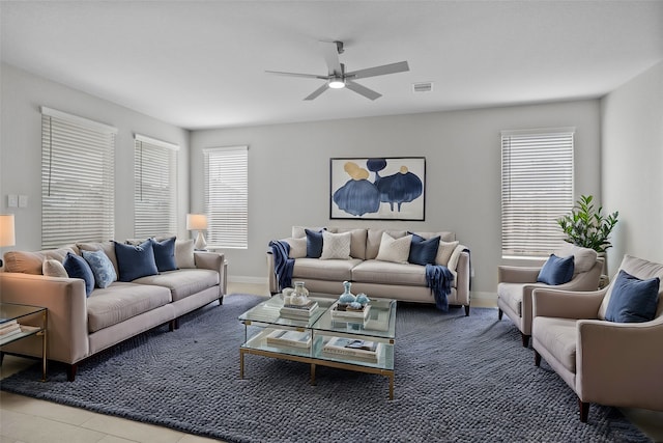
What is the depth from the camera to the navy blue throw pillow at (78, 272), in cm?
304.5
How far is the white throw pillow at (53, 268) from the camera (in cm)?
282.6
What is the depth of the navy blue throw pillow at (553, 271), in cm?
331.6
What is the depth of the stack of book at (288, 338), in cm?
269.9
